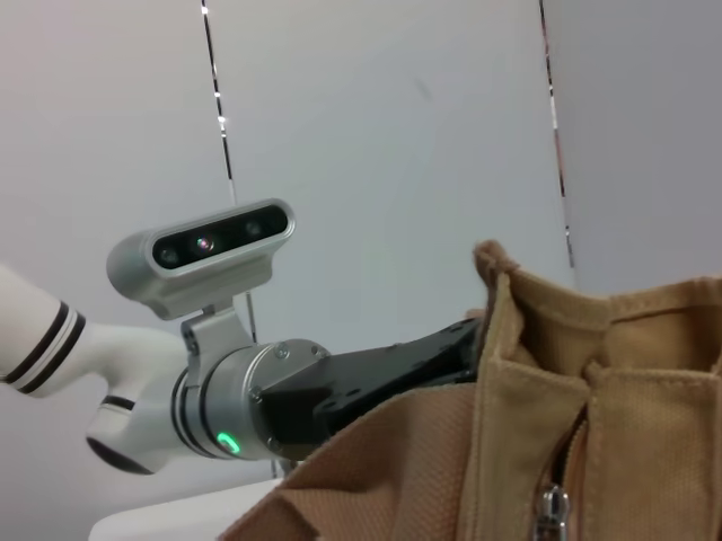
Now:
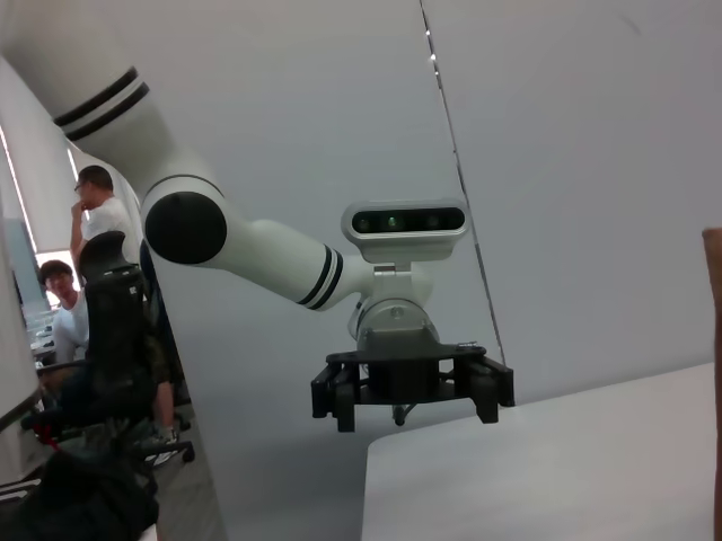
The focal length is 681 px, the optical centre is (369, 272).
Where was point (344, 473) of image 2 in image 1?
out of view
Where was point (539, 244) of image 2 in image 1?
[314, 299]
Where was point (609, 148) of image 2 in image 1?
[391, 207]
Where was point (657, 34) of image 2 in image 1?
[443, 100]
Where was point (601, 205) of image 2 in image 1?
[379, 265]
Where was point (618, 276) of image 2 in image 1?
[391, 341]
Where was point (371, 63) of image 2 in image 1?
[140, 78]
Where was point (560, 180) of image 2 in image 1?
[339, 235]
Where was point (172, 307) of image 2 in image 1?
out of view
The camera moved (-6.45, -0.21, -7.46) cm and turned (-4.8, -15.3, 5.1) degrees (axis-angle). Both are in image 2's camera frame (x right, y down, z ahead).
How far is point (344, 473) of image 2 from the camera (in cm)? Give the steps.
Same point in image 1: out of view, so can't triangulate
Depth ≈ 86.7 cm
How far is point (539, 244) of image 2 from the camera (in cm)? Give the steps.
Same point in image 1: (314, 299)
Lens distortion: small
Without the rotation = (314, 299) rotated by (4.8, 15.3, -5.1) degrees = (497, 238)
Disparity in x = 497 - 539 = -42 px
Pixels from centre = 497 - 369 = 128 px
Depth = (focal length × move right - pixels from centre × move ahead) / disparity = (681 × (-6.45) - 128 × (-7.46)) / (-42) = (-4392.45 - (-954.88)) / (-42) = -3437.57 / (-42) = 81.8 cm
